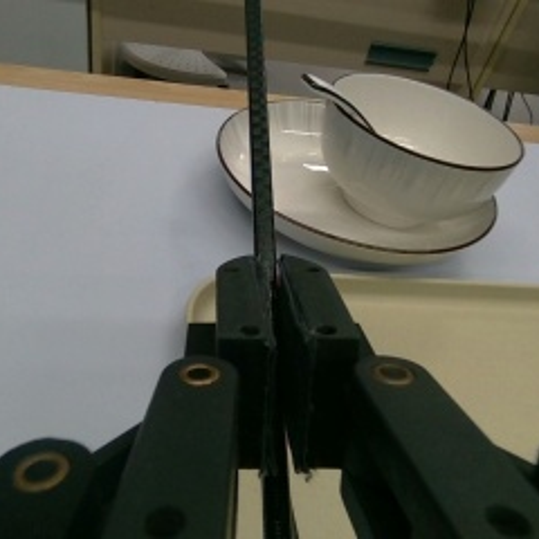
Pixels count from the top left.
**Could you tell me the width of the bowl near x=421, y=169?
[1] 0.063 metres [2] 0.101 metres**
2

